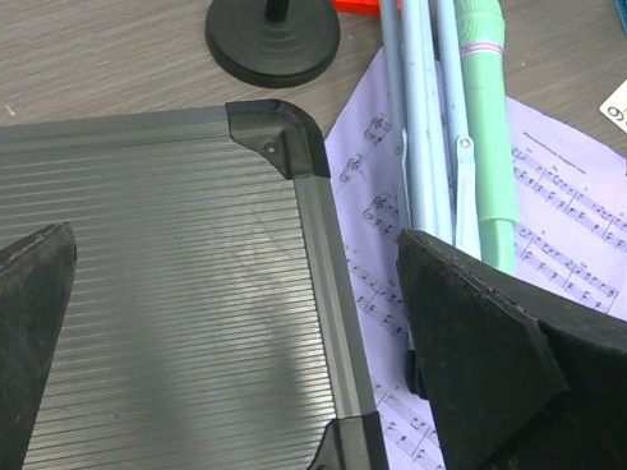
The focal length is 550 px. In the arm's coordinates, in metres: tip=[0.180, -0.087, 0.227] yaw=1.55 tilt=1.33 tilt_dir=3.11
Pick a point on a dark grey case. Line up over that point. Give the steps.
Dark grey case: pixel (208, 377)
Going straight down, the gripper lands at: (219, 315)
Offset right in the picture ≈ -0.004 m
Offset up in the picture ≈ -0.026 m
Picture right, in the arm's axes = (cos(yaw), sin(yaw)) = (cos(1.55), sin(1.55)) = (0.021, 1.000)
Picture up, in the arm's axes = (-sin(yaw), cos(yaw)) = (-1.000, 0.021)
Move = offset right · picture right + offset up · picture up = -0.004 · (0.021, 1.000) + (-0.026) · (-1.000, 0.021) = (0.026, -0.005) m
New position = tip + move = (0.180, -0.087) + (0.026, -0.005) = (0.206, -0.092) m
Distance to move = √(0.026² + (-0.005)²) = 0.026 m
Lined up before moving (within 0.02 m)? 0.026 ≥ 0.02, so no
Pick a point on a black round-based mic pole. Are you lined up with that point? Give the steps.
Black round-based mic pole: pixel (272, 17)
Going straight down, the gripper lands at: (219, 315)
Offset right in the picture ≈ 0.038 m
Offset up in the picture ≈ 0.244 m
Picture right, in the arm's axes = (cos(yaw), sin(yaw)) = (cos(1.55), sin(1.55)) = (0.021, 1.000)
Picture up, in the arm's axes = (-sin(yaw), cos(yaw)) = (-1.000, 0.021)
Move = offset right · picture right + offset up · picture up = 0.038 · (0.021, 1.000) + 0.244 · (-1.000, 0.021) = (-0.243, 0.043) m
New position = tip + move = (0.180, -0.087) + (-0.243, 0.043) = (-0.063, -0.044) m
Distance to move = √((-0.243)² + 0.043²) = 0.247 m
Lined up (within 0.02 m)? 0.247 ≥ 0.02, so no
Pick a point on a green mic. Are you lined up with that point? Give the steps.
Green mic: pixel (479, 15)
Going straight down, the gripper lands at: (219, 315)
Offset right in the picture ≈ 0.196 m
Offset up in the picture ≈ 0.241 m
Picture right, in the arm's axes = (cos(yaw), sin(yaw)) = (cos(1.55), sin(1.55)) = (0.021, 1.000)
Picture up, in the arm's axes = (-sin(yaw), cos(yaw)) = (-1.000, 0.021)
Move = offset right · picture right + offset up · picture up = 0.196 · (0.021, 1.000) + 0.241 · (-1.000, 0.021) = (-0.237, 0.201) m
New position = tip + move = (0.180, -0.087) + (-0.237, 0.201) = (-0.057, 0.114) m
Distance to move = √((-0.237)² + 0.201²) = 0.311 m
Lined up (within 0.02 m)? 0.311 ≥ 0.02, so no
